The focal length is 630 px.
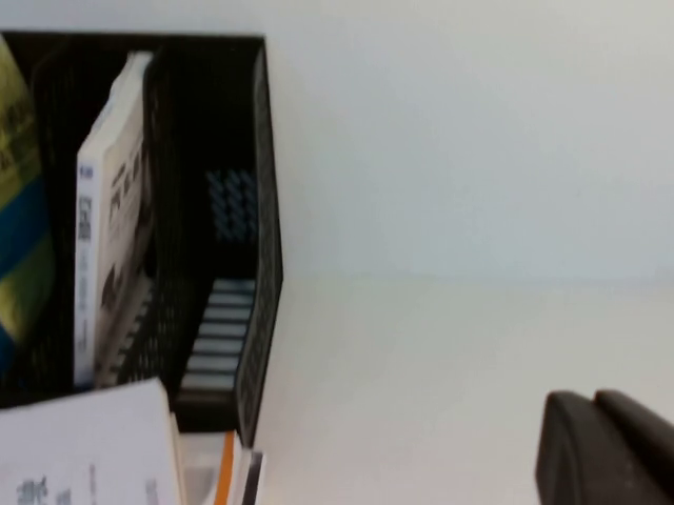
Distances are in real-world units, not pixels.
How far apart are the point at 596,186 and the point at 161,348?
434 mm

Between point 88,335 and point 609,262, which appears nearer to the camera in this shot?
point 88,335

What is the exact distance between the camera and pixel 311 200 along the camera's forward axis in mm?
635

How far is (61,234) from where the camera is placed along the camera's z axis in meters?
0.589

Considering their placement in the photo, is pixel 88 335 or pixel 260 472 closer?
pixel 260 472

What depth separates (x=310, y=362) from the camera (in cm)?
58.5

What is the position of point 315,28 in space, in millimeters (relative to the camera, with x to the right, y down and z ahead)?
(-11, -197, 540)

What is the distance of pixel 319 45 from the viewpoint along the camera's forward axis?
547mm

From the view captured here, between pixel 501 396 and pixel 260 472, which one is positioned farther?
pixel 501 396

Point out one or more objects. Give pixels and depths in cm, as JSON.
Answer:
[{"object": "stand", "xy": [258, 210], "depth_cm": 53.9}]

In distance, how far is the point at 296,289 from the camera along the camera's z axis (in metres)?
0.667

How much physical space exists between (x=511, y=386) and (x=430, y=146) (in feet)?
0.760

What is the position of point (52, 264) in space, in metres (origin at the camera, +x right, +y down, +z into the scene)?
(-0.256, 0.004, 0.592)

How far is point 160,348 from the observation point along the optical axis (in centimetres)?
52.4

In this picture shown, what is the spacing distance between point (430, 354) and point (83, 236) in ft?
1.054

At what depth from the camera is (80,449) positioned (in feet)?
1.298

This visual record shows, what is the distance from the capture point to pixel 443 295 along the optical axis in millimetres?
664

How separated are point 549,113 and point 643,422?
0.524 m
